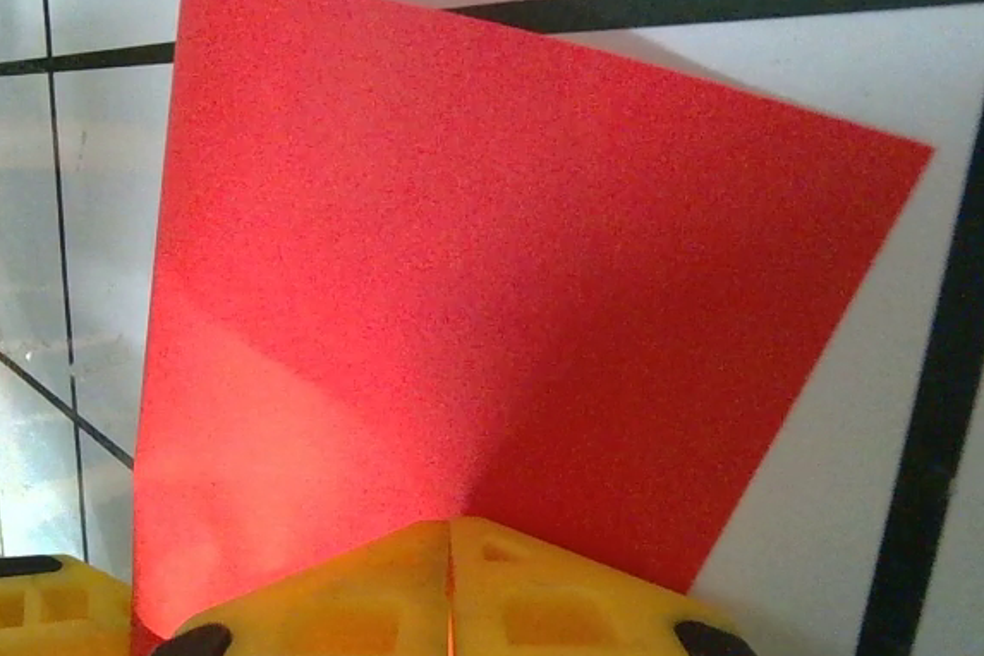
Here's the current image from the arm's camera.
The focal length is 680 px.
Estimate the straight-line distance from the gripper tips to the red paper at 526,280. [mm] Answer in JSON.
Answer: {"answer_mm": 42}
